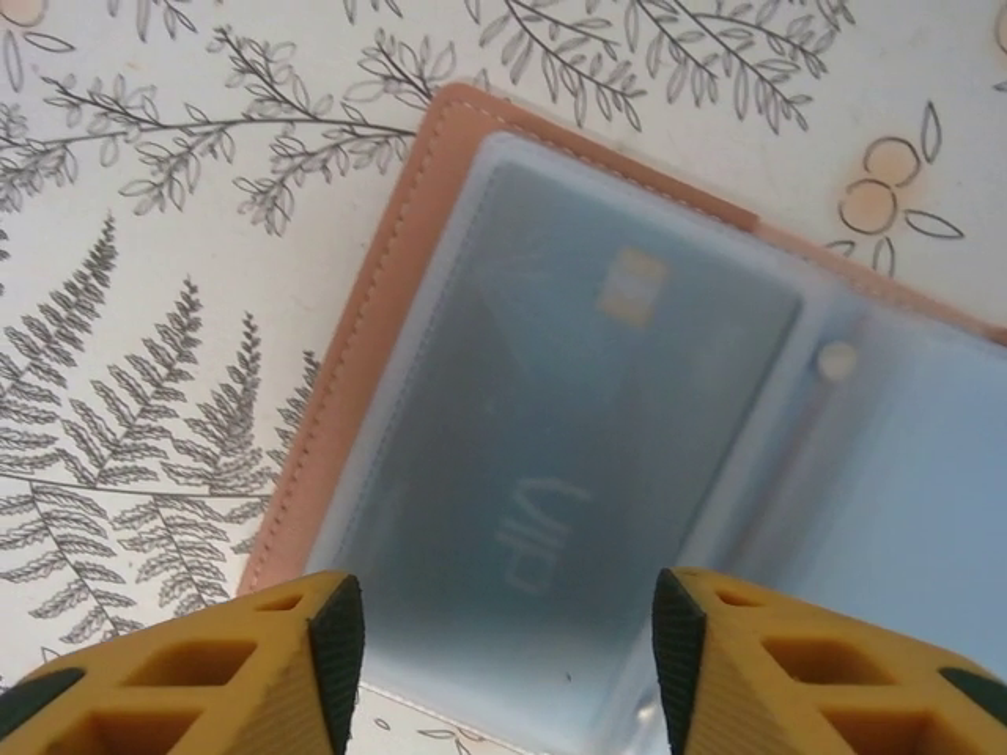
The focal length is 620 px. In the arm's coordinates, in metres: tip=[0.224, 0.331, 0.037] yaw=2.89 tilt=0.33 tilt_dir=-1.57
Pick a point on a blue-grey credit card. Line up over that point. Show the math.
Blue-grey credit card: pixel (595, 349)
Spot straight below the gripper: (516, 557)
Offset right in the image ~ 0.013 m
Offset up in the image ~ 0.036 m
Image right, in the arm's axes = (cos(yaw), sin(yaw)) = (cos(2.89), sin(2.89)) = (-0.969, 0.249)
Image up, in the arm's axes = (-sin(yaw), cos(yaw)) = (-0.249, -0.969)
Move = offset right * image right + offset up * image up = 0.013 * (-0.969, 0.249) + 0.036 * (-0.249, -0.969) = (-0.022, -0.032) m
New position = tip + move = (0.224, 0.331) + (-0.022, -0.032) = (0.202, 0.299) m
Distance to move = sqrt((-0.022)**2 + (-0.032)**2) = 0.039 m
Already lined up (within 0.02 m)? 0.039 >= 0.02, so no
